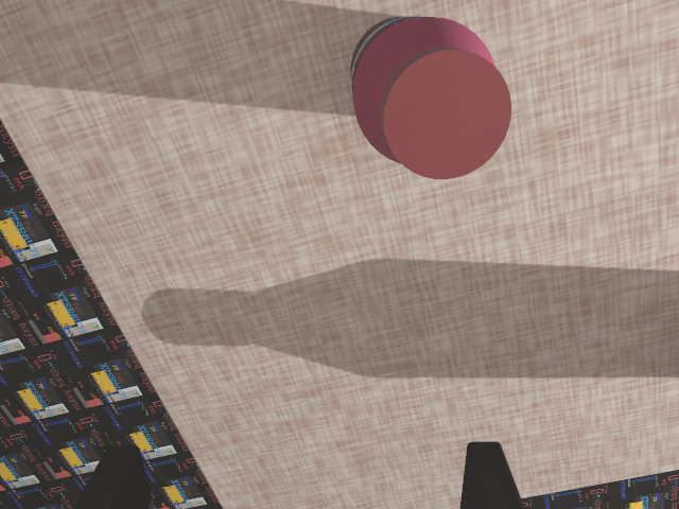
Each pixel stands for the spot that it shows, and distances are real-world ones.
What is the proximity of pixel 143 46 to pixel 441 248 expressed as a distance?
0.169 metres

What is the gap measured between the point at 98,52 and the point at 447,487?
12.73 inches

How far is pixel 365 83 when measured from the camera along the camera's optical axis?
0.141 metres

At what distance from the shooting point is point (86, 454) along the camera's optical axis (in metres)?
1.274

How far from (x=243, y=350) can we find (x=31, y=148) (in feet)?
0.486

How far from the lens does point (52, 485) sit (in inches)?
52.11

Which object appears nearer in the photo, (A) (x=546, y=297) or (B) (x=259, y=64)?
(B) (x=259, y=64)

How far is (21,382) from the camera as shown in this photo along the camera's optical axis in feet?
3.854

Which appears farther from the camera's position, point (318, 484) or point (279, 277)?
point (318, 484)

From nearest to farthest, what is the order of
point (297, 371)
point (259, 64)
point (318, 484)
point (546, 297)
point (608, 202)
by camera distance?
point (259, 64) < point (608, 202) < point (546, 297) < point (297, 371) < point (318, 484)

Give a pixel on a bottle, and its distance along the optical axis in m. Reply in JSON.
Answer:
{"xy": [430, 95], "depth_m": 0.115}

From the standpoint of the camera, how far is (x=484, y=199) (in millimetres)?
246

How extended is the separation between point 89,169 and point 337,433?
20.8 cm

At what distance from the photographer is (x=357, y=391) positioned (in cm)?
29.9

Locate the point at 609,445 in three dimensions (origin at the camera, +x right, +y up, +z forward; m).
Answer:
(0.171, -0.121, 0.316)

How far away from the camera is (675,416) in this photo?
305mm

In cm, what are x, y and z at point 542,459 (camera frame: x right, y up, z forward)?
(13.1, -13.2, 32.2)

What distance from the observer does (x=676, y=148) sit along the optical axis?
23.5 centimetres
